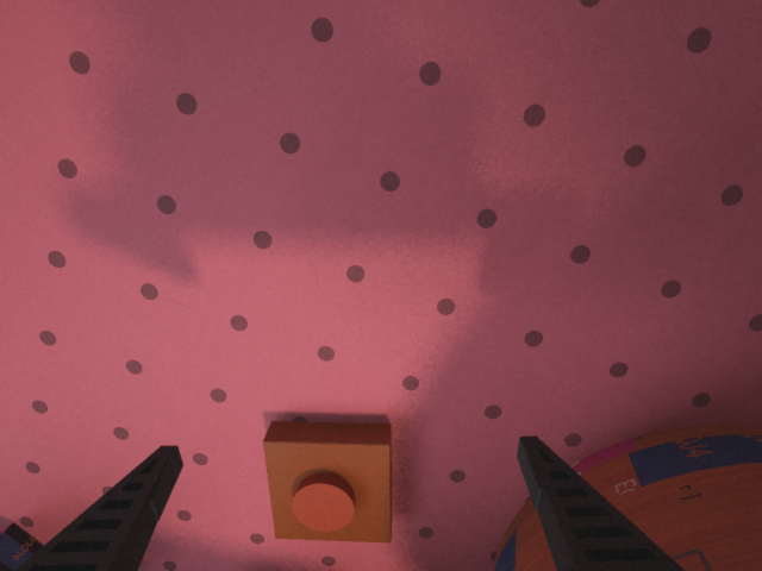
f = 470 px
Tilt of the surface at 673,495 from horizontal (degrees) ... 76°
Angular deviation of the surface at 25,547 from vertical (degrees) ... 0°
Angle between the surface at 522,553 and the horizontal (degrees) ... 73°
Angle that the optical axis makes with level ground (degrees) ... 69°
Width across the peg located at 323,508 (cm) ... 3 centimetres
